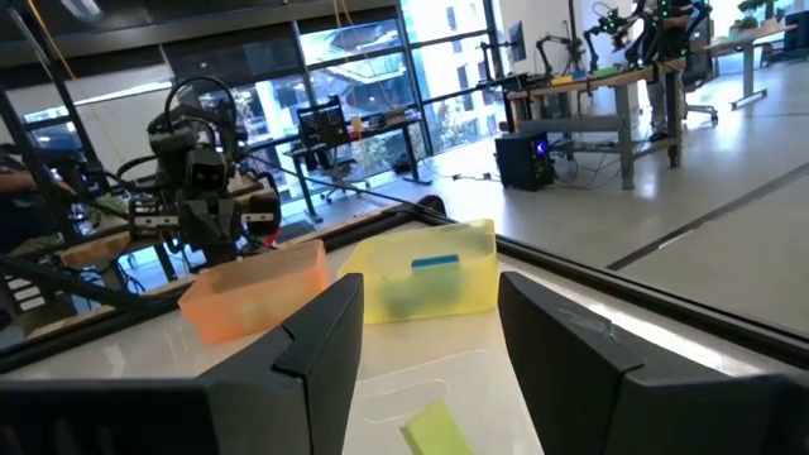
wrist cam up-down from the gripper axis to the yellow-green block at <434, 435>: 0.189 metres down
fingertips → the yellow bin at <436, 267>: 0.339 metres
the yellow-green block at <434, 435> forward separation from the gripper tips along the gripper's axis: 0.127 metres
